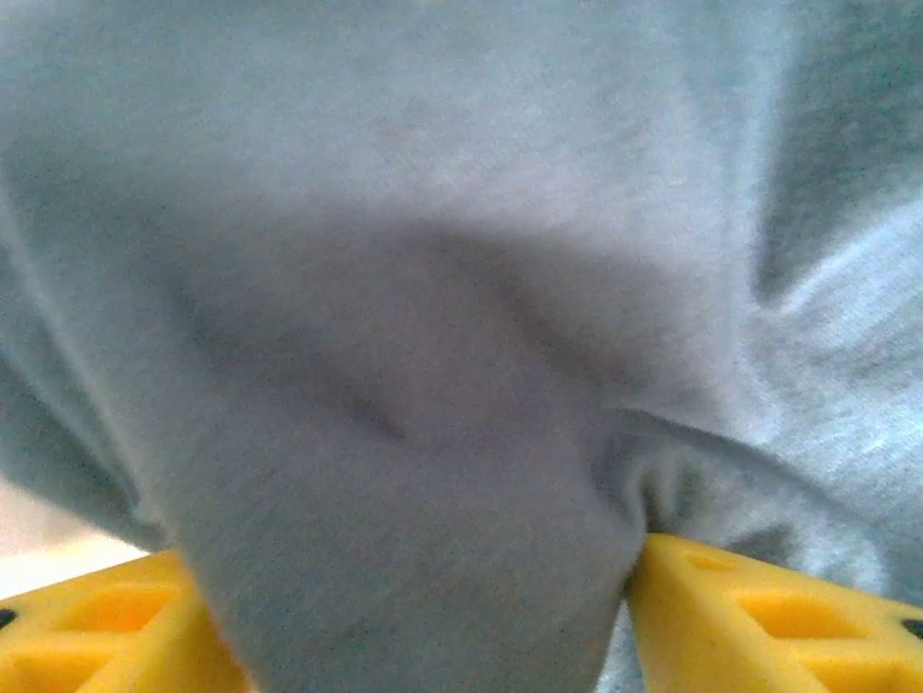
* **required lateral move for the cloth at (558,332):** right
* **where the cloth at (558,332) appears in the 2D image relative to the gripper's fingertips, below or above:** above
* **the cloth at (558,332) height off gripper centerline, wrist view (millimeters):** 39 up
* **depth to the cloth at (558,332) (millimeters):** 82
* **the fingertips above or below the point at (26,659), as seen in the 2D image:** above
